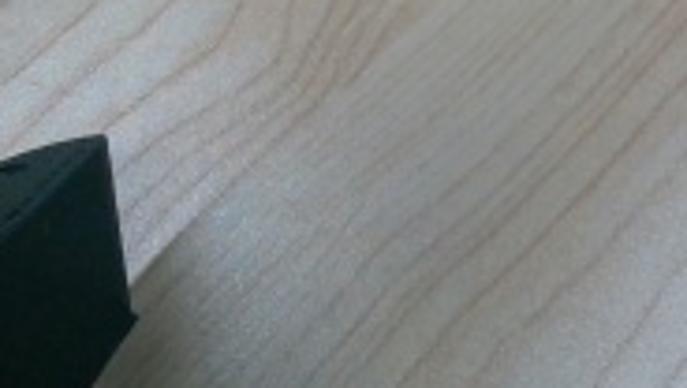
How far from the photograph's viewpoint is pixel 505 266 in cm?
10.0

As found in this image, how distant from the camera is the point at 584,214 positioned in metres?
0.102

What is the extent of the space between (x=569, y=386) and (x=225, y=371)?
0.041 m

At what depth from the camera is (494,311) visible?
98 mm

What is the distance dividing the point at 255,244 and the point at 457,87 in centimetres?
3.5

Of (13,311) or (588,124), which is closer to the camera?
(13,311)

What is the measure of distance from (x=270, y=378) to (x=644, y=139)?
2.25 inches

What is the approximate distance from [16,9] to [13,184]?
5.2 centimetres

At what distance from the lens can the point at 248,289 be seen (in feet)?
0.335

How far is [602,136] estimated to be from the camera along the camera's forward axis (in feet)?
0.348

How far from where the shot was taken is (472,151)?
0.350 ft

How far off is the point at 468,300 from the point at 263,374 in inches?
1.03

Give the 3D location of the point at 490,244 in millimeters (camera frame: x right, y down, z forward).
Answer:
(19, 6, 101)

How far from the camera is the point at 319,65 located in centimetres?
11.4

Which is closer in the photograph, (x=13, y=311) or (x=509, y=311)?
(x=13, y=311)

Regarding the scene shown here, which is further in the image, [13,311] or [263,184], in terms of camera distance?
[263,184]

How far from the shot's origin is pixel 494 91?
0.110 meters

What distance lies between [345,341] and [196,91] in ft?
0.135

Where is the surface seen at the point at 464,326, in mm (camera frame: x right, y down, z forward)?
(15, 16, 98)

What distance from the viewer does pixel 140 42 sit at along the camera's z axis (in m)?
0.118

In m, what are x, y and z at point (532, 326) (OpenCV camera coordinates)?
(0.023, 0.016, 0.097)
